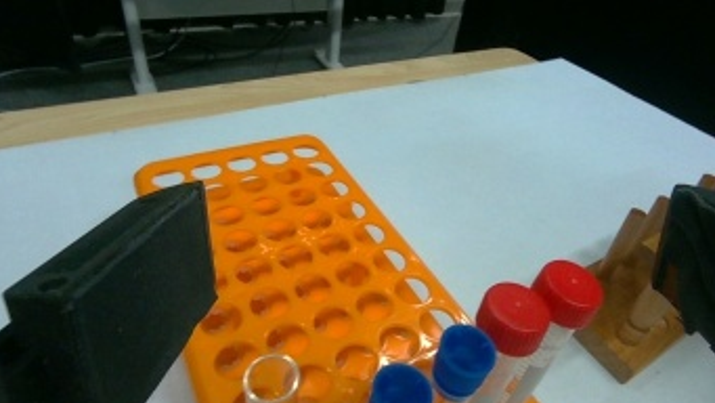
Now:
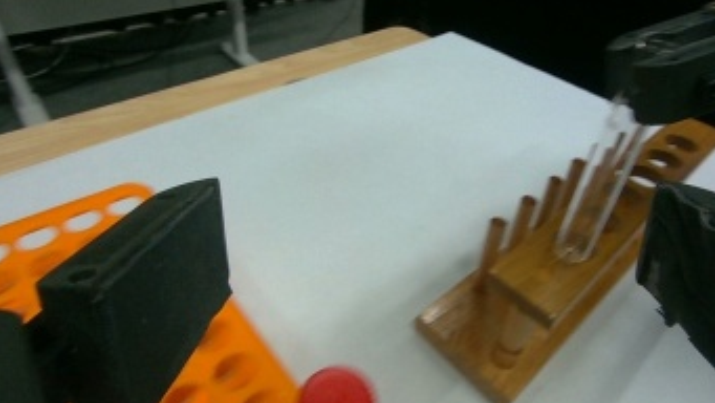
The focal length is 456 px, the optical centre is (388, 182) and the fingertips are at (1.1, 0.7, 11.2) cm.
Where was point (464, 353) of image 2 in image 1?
[588, 326]
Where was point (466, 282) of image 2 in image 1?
[591, 268]
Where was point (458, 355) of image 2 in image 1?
[583, 327]
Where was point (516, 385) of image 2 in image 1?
[639, 362]
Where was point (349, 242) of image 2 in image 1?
[476, 220]
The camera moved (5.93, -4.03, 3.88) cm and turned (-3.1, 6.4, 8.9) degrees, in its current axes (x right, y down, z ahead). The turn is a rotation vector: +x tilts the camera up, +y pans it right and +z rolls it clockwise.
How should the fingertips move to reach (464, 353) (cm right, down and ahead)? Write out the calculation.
In image 1: (588, 326)
Lens distortion: small
Corrected for the turn = (588, 326) rotated by (3.1, -6.4, -8.9) degrees = (544, 267)
Parallax in y = 267 - 353 = -86 px
Pixels from centre = 267 - 182 = 85 px
Depth = (focal length × move down - pixels from centre × move ahead) / parallax = (456 × (-4.03) - 85 × 3.88) / (-86) = (-1837.68 - 329.8) / (-86) = -2167.48 / (-86) = 25.2 cm
Right of the camera = (x - centre x) × depth / focal length = (464 - 388) × 25.2 / 456 = 4.2 cm
Down from the camera = (y - centre y) × depth / focal length = (353 - 182) × 25.2 / 456 = 9.4 cm
Offset = (right, down, depth) - fingertips = (4.2, 9.4, 25.2) - (1.1, 0.7, 11.2) = (3.1, 8.7, 14.0) cm
Between the fingers? no
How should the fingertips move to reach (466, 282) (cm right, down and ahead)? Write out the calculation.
In image 1: (591, 268)
Lens distortion: small
Corrected for the turn = (591, 268) rotated by (3.1, -6.4, -8.9) degrees = (540, 213)
Parallax in x = 540 - 466 = 74 px
Pixels from centre = 540 - 388 = 152 px
Depth = (focal length × move right - pixels from centre × move ahead) / parallax = (456 × 5.93 - 152 × 3.88) / 74 = (2704.08 - 589.76) / 74 = 2114.32 / 74 = 28.6 cm
Right of the camera = (x - centre x) × depth / focal length = (466 - 388) × 28.6 / 456 = 4.9 cm
Down from the camera = (y - centre y) × depth / focal length = (282 - 182) × 28.6 / 456 = 6.3 cm
Offset = (right, down, depth) - fingertips = (4.9, 6.3, 28.6) - (1.1, 0.7, 11.2) = (3.8, 5.6, 17.4) cm
Between the fingers? no
